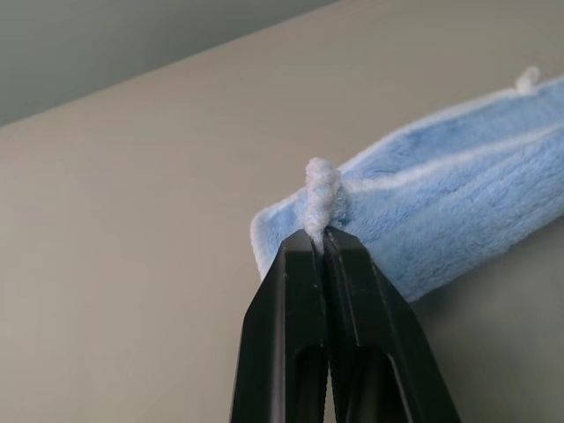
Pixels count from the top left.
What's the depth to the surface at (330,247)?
8.4 cm.
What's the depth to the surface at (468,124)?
15.2 cm.
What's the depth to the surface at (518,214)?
11.3 cm.
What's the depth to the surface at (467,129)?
15.0 cm.
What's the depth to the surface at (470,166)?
12.4 cm.
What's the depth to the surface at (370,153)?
14.1 cm.
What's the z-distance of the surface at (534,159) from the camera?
11.7 cm.
